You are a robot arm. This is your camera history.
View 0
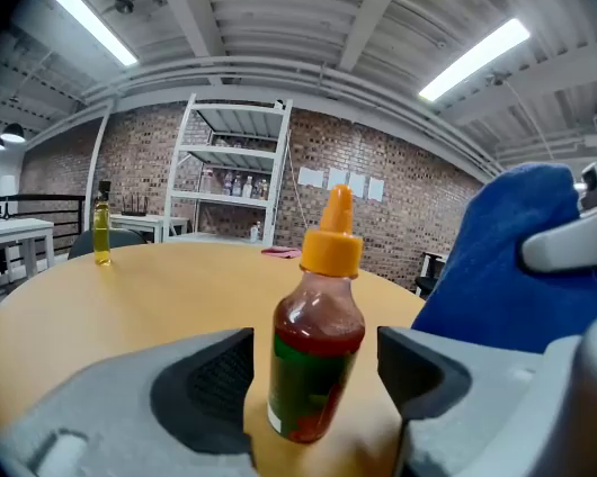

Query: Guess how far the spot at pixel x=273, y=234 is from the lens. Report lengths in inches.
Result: 80.7 inches
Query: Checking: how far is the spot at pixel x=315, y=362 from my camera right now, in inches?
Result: 2.7 inches
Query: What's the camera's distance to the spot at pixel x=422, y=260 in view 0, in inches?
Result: 89.4 inches
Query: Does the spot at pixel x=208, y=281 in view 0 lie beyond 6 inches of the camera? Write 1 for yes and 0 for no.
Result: 1
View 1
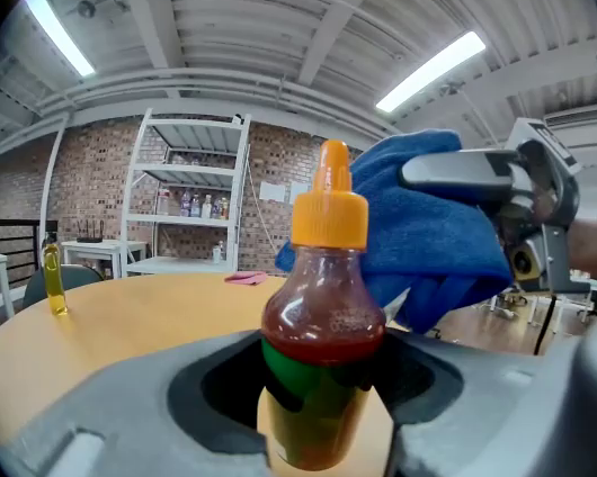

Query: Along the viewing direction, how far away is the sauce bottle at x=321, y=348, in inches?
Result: 3.0 inches
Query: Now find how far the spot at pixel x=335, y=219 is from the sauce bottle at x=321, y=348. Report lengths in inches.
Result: 2.7 inches
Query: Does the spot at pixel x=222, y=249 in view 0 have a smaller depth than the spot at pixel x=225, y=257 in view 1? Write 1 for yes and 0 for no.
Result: 1
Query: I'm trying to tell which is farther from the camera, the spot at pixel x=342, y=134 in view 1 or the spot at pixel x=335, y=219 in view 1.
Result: the spot at pixel x=342, y=134 in view 1
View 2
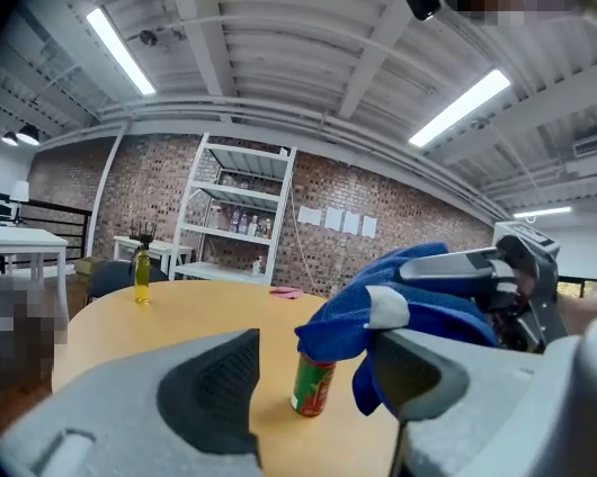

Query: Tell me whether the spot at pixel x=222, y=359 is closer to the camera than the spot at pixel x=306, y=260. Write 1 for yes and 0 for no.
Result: 1
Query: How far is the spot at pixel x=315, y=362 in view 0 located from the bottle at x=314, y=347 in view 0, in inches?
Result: 0.4 inches
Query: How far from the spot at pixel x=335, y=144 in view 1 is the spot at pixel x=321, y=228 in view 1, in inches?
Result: 2.1 inches
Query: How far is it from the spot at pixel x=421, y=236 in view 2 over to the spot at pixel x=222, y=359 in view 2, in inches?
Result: 124.1 inches
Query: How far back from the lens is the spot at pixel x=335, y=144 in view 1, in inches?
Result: 3.6 inches
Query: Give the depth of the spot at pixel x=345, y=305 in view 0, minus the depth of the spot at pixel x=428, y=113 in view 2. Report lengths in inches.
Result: -57.3 inches
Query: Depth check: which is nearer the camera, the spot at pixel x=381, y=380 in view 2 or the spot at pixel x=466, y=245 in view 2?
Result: the spot at pixel x=381, y=380 in view 2
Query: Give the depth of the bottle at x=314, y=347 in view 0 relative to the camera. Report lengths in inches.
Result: 2.7 inches
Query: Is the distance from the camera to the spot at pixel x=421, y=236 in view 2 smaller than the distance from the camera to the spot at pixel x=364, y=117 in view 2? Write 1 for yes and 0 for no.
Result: 0
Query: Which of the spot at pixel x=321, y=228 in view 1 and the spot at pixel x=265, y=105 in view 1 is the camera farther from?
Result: the spot at pixel x=265, y=105 in view 1
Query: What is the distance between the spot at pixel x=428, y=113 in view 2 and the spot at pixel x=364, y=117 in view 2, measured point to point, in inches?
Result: 34.6 inches
